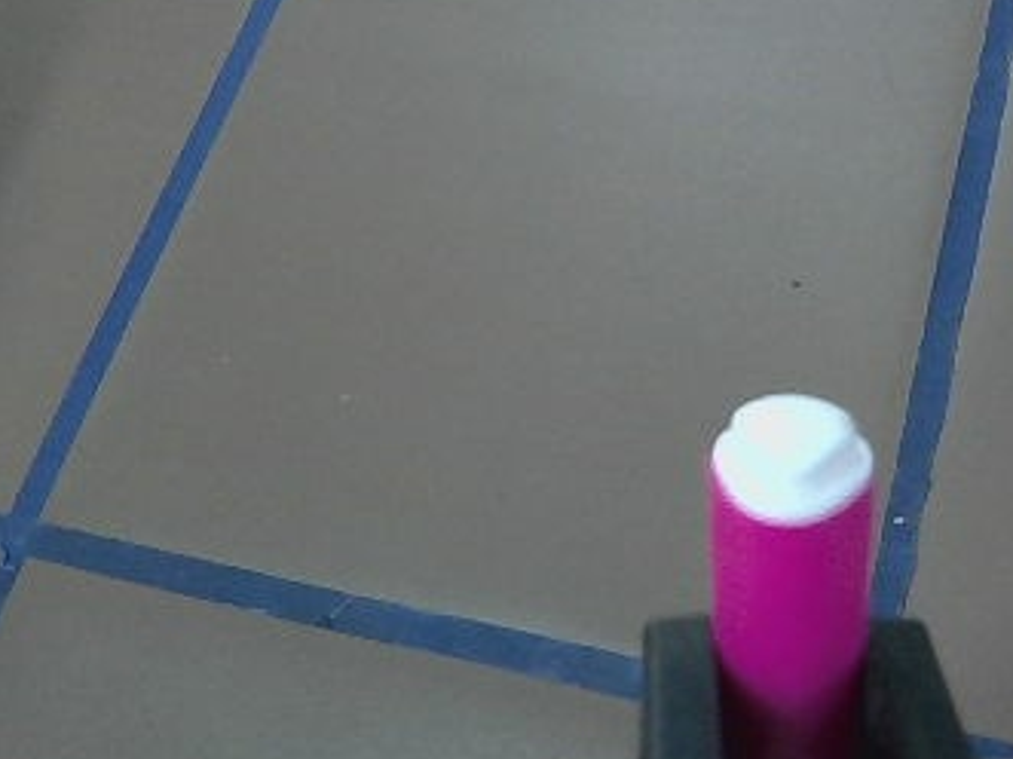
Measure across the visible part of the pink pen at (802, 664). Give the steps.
True size ≈ 1.5 cm
Edges: (720, 664), (861, 664)
Apparent size = 861 − 720 = 141 px
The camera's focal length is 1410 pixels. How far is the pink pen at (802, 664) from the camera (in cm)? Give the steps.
Distance = focal length × true size / apparent size = 1410 × 1.5 / 141 = 15.0 cm
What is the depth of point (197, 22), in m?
0.493
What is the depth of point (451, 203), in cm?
43.3
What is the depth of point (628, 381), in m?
0.390
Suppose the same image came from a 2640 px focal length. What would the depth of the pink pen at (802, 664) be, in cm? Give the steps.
Distance = focal length × true size / apparent size = 2640 × 1.5 / 141 = 28.1 cm
